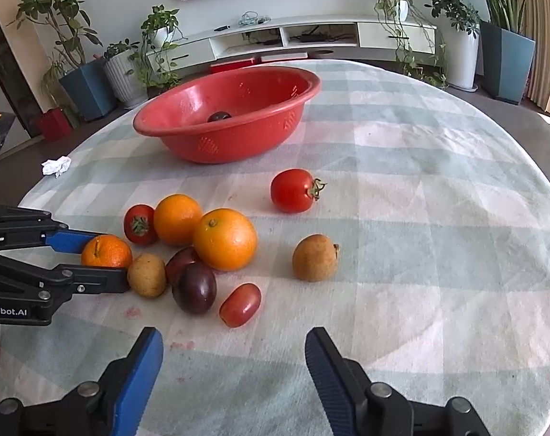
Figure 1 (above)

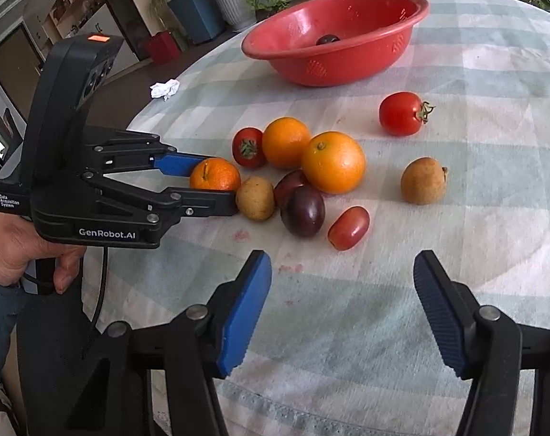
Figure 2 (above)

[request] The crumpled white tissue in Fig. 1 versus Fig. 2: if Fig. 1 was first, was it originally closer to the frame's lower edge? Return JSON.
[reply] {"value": "yes"}
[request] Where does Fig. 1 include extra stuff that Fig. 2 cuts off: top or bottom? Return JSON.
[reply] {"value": "top"}
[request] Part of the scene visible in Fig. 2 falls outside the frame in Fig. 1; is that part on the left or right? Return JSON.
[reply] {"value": "left"}
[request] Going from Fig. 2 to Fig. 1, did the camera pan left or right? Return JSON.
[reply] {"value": "right"}
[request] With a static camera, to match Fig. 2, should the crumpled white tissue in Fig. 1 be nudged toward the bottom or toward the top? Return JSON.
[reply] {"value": "toward the top"}
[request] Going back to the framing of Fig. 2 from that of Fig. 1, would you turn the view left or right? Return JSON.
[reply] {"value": "left"}
